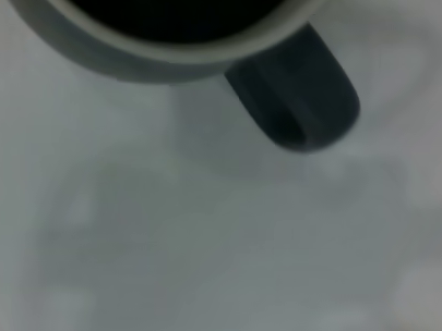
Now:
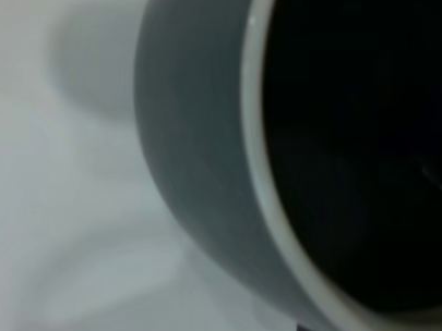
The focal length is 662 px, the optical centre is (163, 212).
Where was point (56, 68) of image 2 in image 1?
out of view
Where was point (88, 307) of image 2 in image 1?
out of view
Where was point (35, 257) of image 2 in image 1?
out of view
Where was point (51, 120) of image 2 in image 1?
out of view
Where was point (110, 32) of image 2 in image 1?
out of view
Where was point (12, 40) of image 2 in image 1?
out of view
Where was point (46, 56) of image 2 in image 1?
out of view
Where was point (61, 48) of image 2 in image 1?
out of view
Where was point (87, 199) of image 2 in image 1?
out of view
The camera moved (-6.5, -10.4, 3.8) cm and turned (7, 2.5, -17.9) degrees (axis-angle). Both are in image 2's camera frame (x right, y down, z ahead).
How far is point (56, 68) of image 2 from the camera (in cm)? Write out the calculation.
Same point in image 1: out of view, so can't triangulate
Depth ~ 17.4 cm
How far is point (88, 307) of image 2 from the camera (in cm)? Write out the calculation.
Same point in image 1: out of view, so can't triangulate
Depth ~ 18.6 cm
